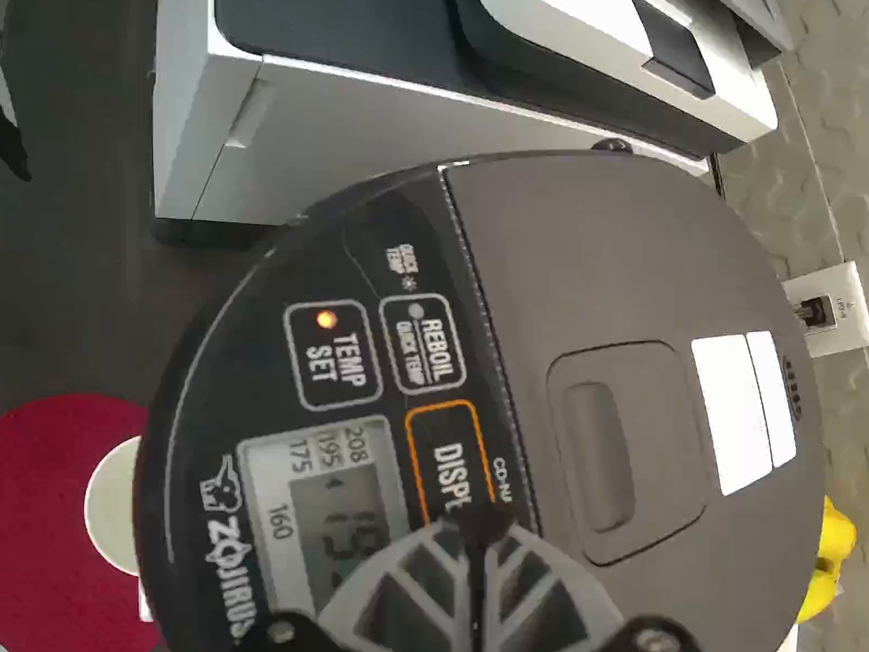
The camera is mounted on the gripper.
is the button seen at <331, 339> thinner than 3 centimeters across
Yes.
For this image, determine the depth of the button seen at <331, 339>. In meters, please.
~0.108 meters.
